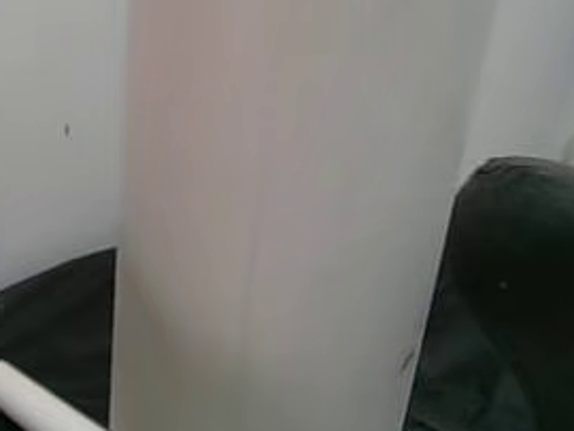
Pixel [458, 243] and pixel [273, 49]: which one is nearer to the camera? Pixel [273, 49]
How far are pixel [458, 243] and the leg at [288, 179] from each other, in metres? 0.026 meters
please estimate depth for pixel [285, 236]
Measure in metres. 0.081 meters
